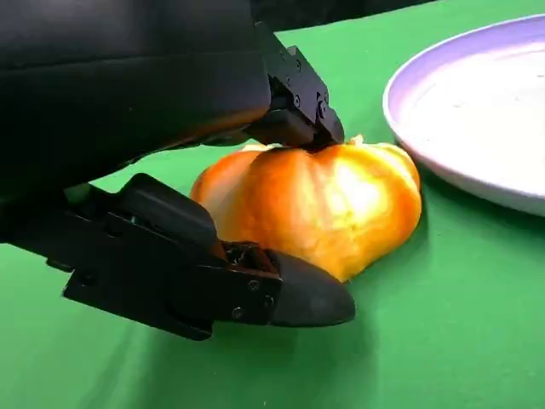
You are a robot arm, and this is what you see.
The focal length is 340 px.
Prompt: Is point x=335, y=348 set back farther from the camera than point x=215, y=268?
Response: yes

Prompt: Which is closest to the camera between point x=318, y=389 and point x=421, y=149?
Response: point x=318, y=389

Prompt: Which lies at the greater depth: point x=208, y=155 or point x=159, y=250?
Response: point x=208, y=155

